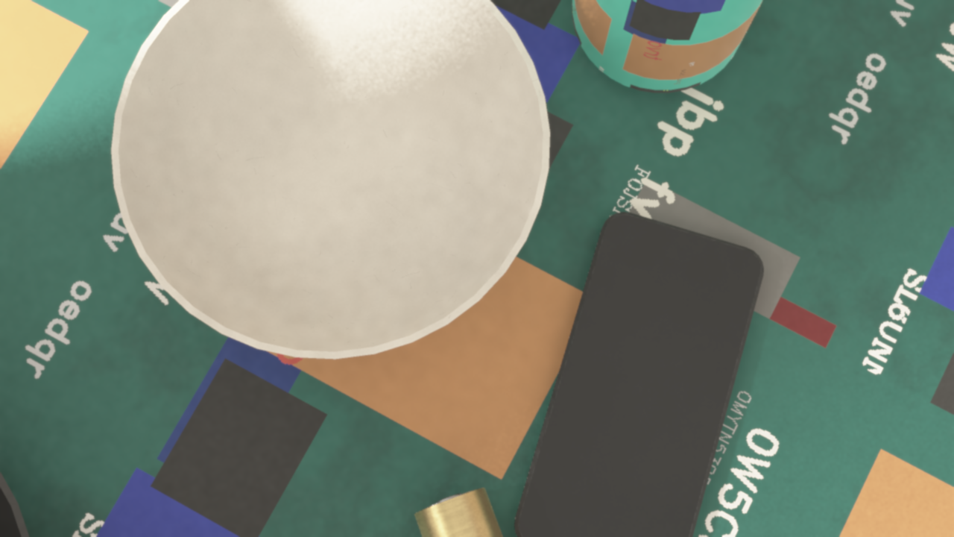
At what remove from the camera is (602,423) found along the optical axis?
593 millimetres

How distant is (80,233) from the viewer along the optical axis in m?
0.62

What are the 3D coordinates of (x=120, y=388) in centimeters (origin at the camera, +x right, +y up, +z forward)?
(-16.4, -5.5, 60.5)

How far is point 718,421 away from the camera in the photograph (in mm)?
593

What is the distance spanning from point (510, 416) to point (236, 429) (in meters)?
0.13

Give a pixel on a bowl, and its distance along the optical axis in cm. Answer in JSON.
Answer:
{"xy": [330, 165], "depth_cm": 62.3}

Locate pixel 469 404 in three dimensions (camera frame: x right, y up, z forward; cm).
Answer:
(-0.4, -6.2, 60.3)

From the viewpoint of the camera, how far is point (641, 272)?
1.993ft

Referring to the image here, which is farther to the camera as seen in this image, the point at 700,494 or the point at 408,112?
the point at 408,112

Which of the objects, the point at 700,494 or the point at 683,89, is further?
the point at 683,89

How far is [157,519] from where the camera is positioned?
1.944 feet

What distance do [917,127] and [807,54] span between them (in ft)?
0.21

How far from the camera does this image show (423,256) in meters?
0.61

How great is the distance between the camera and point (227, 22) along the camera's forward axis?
59.7 centimetres

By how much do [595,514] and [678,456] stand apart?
1.79 inches

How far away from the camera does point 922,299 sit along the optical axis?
61.3cm
